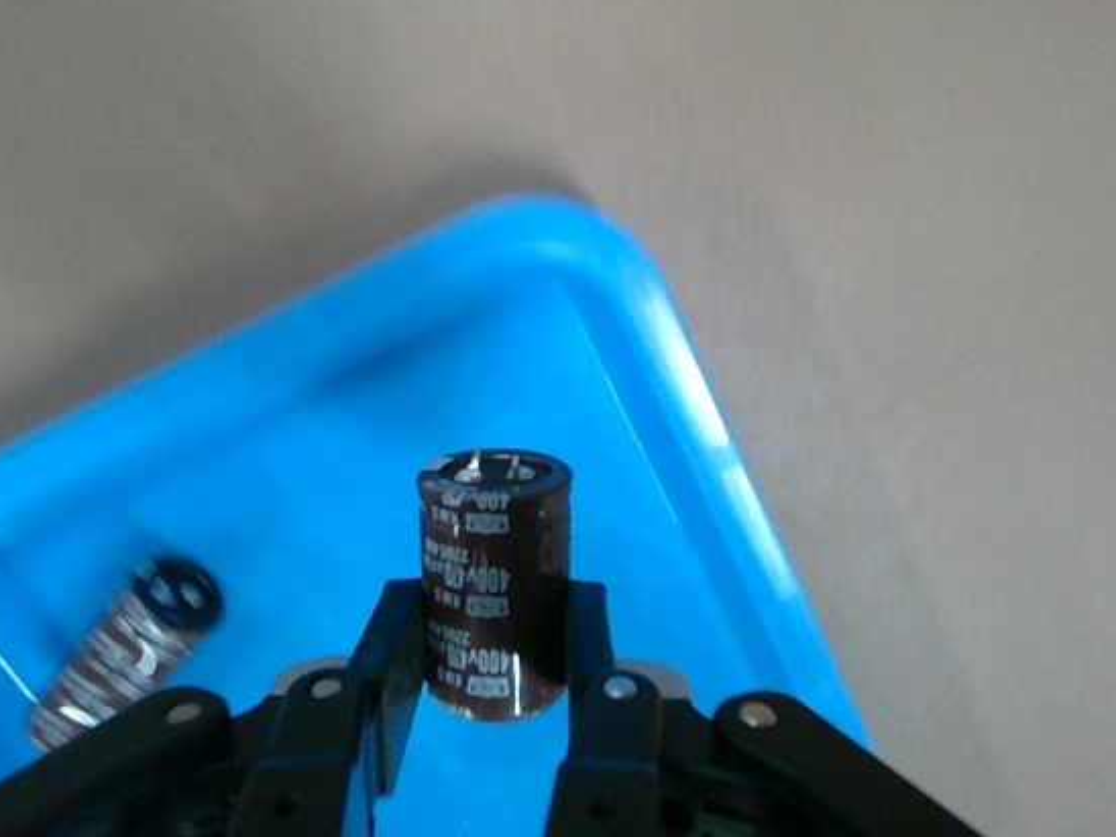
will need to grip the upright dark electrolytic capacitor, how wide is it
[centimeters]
2.7 cm
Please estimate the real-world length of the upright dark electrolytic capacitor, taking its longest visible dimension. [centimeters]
5.1 cm
